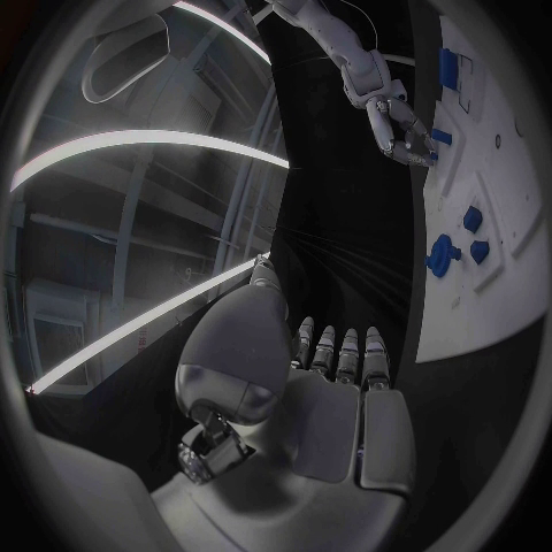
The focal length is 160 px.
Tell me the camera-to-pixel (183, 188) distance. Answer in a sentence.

The depth of pixel (183, 188) is 1.83 m.

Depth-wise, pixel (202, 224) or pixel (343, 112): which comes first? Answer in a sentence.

Comparing pixel (202, 224) with pixel (343, 112), the nearer to the camera is pixel (343, 112).

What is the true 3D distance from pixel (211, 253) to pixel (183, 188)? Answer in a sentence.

The straight-line distance between pixel (211, 253) and pixel (183, 188) is 1.03 m.

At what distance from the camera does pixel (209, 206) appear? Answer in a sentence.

Pixel (209, 206) lies at roughly 2.30 m from the camera.

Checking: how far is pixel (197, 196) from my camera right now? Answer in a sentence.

Pixel (197, 196) is at a depth of 2.05 m.

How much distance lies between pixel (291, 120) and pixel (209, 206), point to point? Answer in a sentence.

Pixel (209, 206) lies at a distance from pixel (291, 120) of about 1.73 m.

